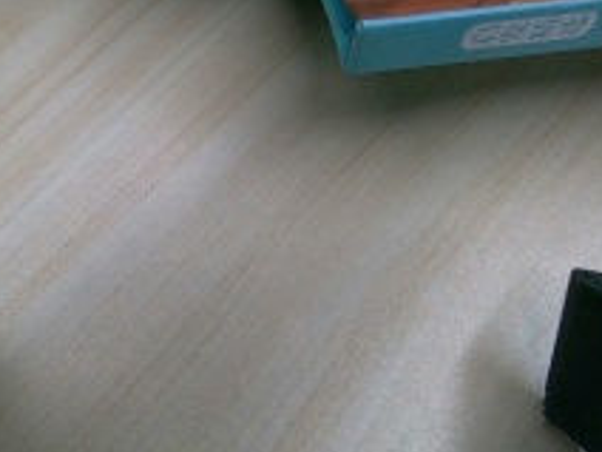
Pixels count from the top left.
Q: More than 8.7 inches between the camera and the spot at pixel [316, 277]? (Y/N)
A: N
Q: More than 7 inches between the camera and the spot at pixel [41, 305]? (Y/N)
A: N
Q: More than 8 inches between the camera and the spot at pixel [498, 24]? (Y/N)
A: N
